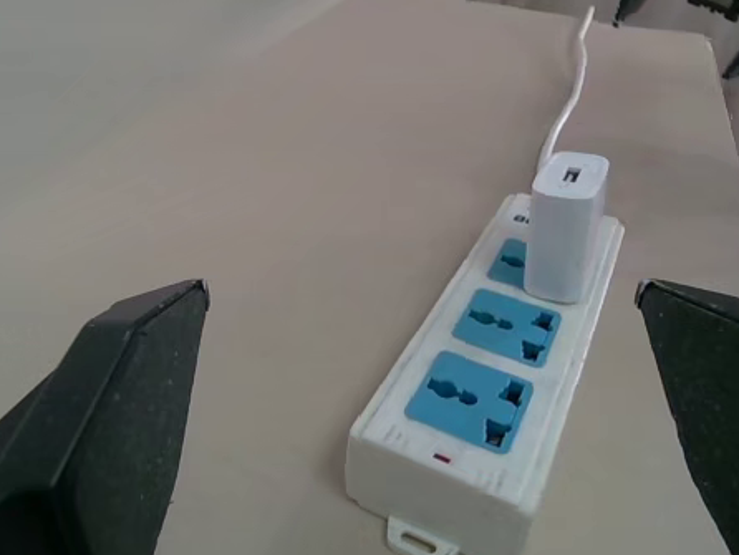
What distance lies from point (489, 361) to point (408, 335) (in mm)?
63

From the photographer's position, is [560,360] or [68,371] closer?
[68,371]

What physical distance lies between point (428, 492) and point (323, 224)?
172mm

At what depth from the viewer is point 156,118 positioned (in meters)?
0.42

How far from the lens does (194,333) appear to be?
0.315ft

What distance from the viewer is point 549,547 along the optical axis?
7.93 inches

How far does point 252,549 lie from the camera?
0.631 feet

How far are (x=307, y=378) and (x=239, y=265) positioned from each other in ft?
0.25

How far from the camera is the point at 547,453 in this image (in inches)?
7.40

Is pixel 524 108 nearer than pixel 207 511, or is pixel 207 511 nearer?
pixel 207 511

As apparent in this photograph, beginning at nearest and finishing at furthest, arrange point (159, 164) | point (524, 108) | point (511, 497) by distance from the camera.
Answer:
point (511, 497) → point (159, 164) → point (524, 108)

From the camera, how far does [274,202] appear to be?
0.34m

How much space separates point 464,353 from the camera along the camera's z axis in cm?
21.9

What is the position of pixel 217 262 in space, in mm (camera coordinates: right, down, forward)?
(-71, -7, 300)

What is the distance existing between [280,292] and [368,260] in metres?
0.05

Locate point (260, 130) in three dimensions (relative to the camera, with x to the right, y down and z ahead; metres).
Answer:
(-0.070, -0.095, 0.416)

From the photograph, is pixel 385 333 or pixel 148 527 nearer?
pixel 148 527

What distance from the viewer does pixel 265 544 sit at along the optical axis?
19.4 cm

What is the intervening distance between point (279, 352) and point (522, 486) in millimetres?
114

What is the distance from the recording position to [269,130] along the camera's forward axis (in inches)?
16.41

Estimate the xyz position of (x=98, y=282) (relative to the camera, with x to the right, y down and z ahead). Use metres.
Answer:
(-0.119, 0.002, 0.283)

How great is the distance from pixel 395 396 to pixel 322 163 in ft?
0.70

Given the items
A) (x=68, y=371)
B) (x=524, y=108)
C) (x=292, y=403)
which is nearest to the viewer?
(x=68, y=371)
